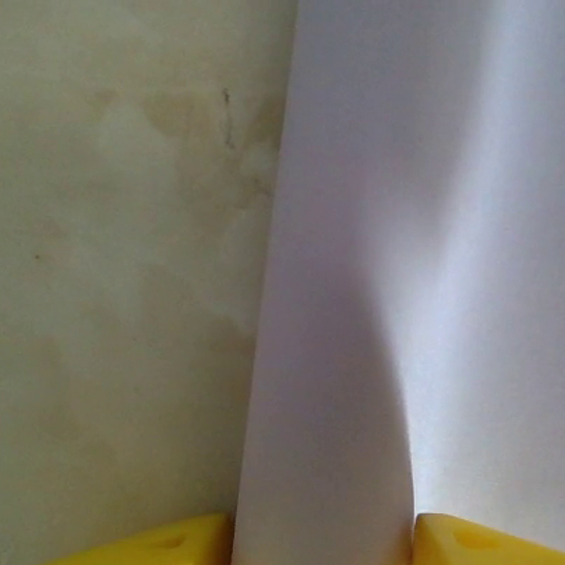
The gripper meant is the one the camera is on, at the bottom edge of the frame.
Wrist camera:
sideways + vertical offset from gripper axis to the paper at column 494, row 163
right: 0.03 m; up: 0.06 m
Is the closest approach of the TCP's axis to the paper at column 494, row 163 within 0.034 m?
no
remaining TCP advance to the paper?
0.03 m
